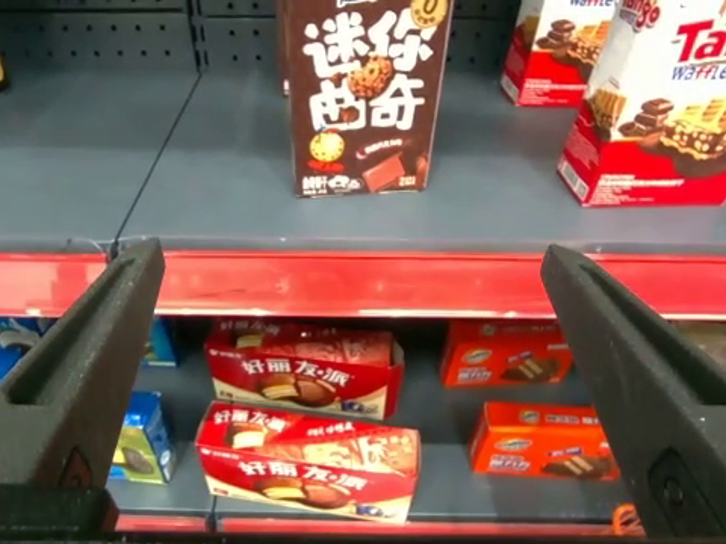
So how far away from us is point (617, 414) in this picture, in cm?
9.7 centimeters
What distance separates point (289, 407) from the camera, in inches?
25.9 inches
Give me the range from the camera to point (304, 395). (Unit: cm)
63.7 centimeters
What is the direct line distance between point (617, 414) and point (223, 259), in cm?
23.3 centimeters
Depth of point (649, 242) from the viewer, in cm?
30.7 centimeters
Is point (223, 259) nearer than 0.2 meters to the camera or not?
No
